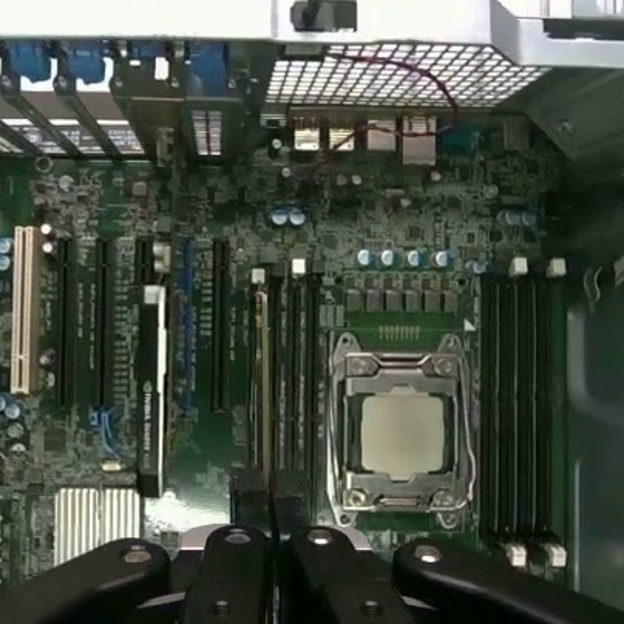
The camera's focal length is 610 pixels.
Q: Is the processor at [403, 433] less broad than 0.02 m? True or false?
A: False
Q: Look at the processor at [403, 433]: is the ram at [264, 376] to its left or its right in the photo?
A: Left
